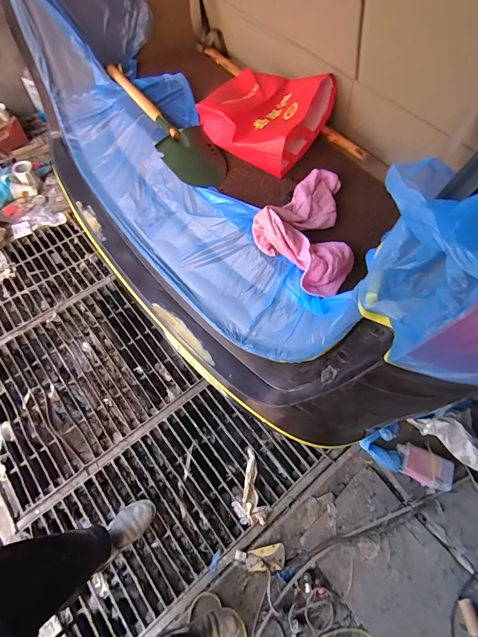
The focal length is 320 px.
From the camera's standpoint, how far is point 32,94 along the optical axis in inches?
83.54

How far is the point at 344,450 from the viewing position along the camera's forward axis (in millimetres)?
1299

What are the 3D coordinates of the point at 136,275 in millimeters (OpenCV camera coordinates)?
(-333, -140, 1045)

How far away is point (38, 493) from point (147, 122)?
1403mm

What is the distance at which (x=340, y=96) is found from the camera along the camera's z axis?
95.7 centimetres

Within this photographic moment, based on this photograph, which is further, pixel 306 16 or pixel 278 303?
pixel 306 16

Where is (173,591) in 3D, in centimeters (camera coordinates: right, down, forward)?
(-22.6, 93.6, 110.2)

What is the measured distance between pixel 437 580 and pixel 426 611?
0.103m

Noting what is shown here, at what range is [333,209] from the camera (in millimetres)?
862

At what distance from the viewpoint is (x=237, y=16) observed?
114.7cm

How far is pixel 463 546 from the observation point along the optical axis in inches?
46.29

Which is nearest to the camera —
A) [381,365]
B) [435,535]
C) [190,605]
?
[381,365]

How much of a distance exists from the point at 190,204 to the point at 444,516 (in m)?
1.475

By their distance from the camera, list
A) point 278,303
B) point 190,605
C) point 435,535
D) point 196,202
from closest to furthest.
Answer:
point 278,303
point 196,202
point 190,605
point 435,535

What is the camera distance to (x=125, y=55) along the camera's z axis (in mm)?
1198

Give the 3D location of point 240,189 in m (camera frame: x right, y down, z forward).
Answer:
(0.003, -0.371, 0.921)

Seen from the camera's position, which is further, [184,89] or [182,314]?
[184,89]

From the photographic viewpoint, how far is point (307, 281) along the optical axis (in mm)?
761

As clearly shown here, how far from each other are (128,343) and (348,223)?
1089 mm

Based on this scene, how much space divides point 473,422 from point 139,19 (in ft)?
6.423

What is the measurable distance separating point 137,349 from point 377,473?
1.164 m

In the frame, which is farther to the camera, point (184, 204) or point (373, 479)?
point (373, 479)

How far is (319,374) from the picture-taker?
69.4 centimetres
